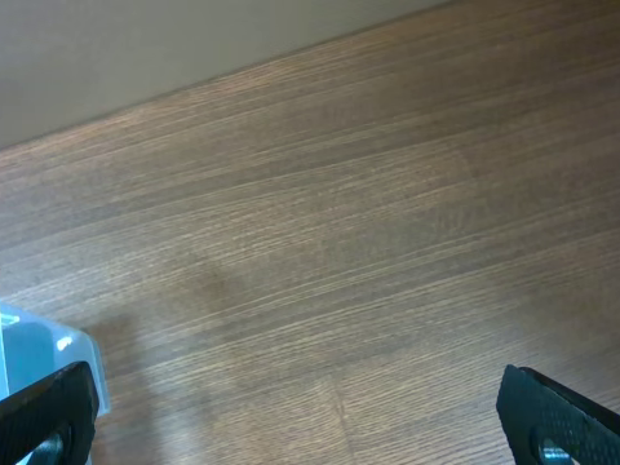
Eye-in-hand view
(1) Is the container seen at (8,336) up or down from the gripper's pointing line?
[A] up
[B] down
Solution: [B] down
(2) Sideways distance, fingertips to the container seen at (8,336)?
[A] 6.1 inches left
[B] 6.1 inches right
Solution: [A] 6.1 inches left
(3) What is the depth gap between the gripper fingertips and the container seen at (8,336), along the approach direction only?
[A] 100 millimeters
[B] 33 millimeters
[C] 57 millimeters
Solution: [A] 100 millimeters
